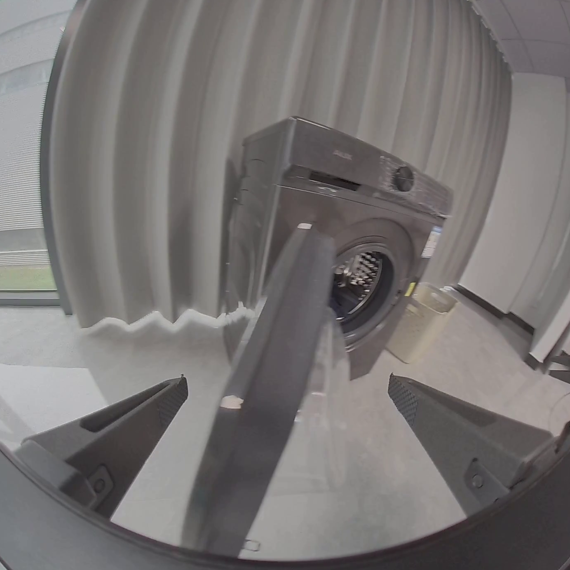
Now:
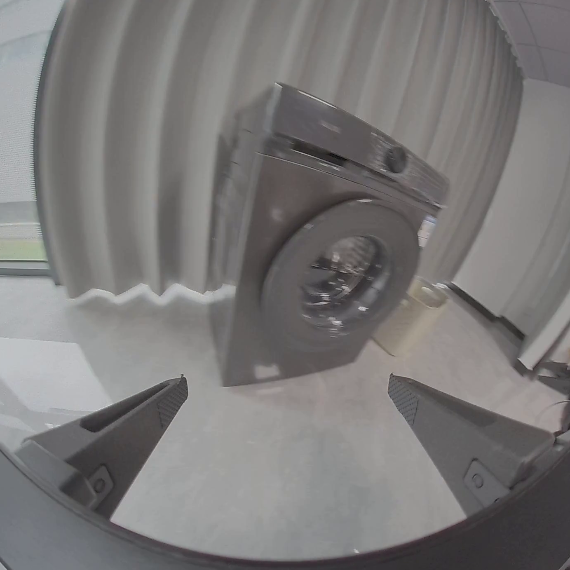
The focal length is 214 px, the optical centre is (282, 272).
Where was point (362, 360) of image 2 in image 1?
[376, 371]
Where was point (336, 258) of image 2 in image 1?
[346, 273]
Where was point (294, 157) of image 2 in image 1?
[310, 186]
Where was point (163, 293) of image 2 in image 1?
[176, 319]
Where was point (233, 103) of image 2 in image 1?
[237, 127]
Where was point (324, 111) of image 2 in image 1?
[336, 140]
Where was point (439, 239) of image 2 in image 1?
[443, 244]
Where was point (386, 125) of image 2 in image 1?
[384, 138]
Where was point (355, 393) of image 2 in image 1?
[373, 403]
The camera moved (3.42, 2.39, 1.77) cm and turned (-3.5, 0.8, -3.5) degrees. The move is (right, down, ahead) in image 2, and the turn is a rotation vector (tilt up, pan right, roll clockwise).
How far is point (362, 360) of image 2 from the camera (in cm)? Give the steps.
Match in image 1: (376, 371)
Lens distortion: too large to triangulate
Estimated depth ≈ 95.0 cm
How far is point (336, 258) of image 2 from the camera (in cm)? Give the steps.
Match in image 1: (346, 273)
Lens distortion: small
Corrected for the turn = (346, 273) rotated by (3.5, -0.8, 3.5) degrees = (343, 264)
Disparity in x = 343 - 336 = 7 px, too small to triangulate
Estimated depth ≈ 62.5 cm
